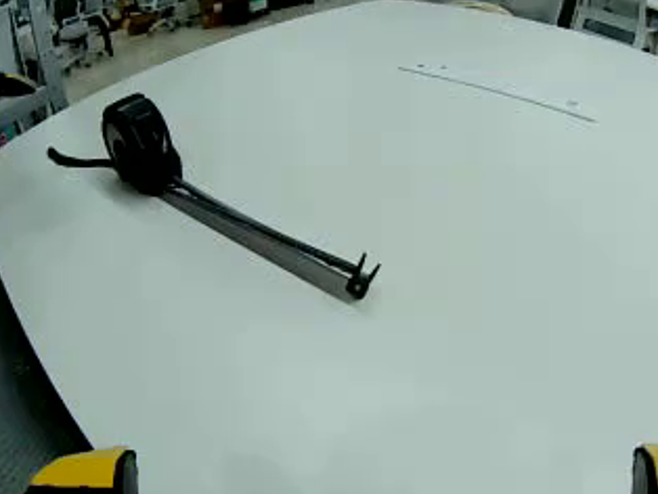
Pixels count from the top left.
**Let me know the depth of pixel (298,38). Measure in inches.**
31.7

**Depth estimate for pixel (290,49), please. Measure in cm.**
74.5

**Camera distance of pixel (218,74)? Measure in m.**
0.668

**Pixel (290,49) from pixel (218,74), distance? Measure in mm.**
153

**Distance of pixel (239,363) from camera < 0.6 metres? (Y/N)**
Y.

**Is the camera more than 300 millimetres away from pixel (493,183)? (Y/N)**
Y.

